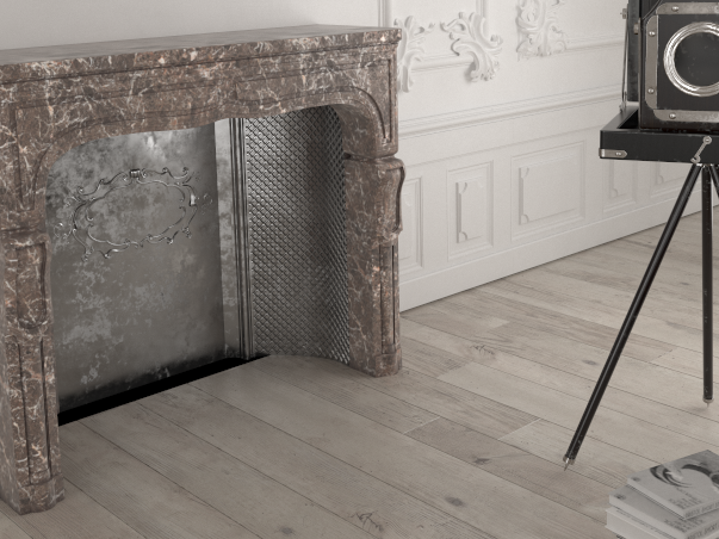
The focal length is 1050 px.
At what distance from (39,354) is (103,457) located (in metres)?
0.53

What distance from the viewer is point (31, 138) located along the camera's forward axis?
8.98ft

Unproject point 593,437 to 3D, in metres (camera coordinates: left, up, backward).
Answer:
(-0.72, -0.51, -3.38)

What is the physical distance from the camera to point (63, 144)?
9.22 feet

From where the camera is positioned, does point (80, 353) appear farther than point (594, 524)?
Yes

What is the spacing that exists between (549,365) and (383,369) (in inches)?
24.0

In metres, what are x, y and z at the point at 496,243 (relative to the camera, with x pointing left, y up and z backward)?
(-0.63, 0.12, -4.88)

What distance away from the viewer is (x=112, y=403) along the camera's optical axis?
3696 mm

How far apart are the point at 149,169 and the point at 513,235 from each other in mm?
1952

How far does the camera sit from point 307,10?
3864 millimetres

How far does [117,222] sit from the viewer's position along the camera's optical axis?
3.63m

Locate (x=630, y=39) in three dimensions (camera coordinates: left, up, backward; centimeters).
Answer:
(-82, 69, -314)

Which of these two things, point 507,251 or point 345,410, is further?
point 507,251

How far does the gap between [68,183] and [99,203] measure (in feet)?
0.46

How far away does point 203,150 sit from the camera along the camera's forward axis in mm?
3811

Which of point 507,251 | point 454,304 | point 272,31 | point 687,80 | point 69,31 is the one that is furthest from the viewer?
point 507,251

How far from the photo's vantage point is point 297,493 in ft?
10.1

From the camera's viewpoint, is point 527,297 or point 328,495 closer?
point 328,495

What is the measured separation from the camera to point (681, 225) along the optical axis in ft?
19.0

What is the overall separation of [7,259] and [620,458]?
1852mm

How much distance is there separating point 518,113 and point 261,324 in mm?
1604

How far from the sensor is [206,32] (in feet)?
11.8

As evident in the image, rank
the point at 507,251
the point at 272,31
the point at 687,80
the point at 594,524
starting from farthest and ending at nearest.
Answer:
the point at 507,251 → the point at 272,31 → the point at 594,524 → the point at 687,80
